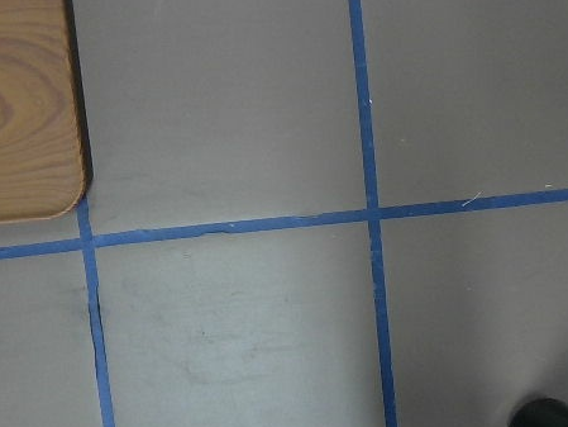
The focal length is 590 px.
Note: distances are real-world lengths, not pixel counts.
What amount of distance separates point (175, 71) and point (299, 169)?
0.129 meters

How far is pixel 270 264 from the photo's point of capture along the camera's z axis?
1.613 ft

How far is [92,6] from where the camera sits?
1.618 feet

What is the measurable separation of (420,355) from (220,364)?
0.170 meters

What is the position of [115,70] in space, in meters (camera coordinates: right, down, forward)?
(-0.138, -0.118, 0.494)

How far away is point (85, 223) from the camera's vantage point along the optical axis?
19.67 inches

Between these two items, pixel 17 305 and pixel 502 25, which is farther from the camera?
pixel 17 305

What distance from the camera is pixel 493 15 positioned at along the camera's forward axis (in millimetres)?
474

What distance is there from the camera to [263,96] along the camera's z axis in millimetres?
488

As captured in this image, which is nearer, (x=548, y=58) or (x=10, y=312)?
(x=548, y=58)

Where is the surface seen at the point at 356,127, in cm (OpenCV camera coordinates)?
(6.0, -7.1, 48.4)

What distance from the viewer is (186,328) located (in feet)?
1.632

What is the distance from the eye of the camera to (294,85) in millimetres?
486

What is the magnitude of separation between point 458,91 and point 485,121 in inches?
1.27

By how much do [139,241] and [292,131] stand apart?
0.158m

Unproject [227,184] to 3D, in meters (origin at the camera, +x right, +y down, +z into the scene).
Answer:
(-0.047, -0.024, 0.492)

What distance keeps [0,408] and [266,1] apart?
16.24 inches

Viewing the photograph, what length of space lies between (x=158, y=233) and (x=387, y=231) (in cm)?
19.2

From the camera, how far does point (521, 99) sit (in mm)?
475

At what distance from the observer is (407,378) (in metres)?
0.487
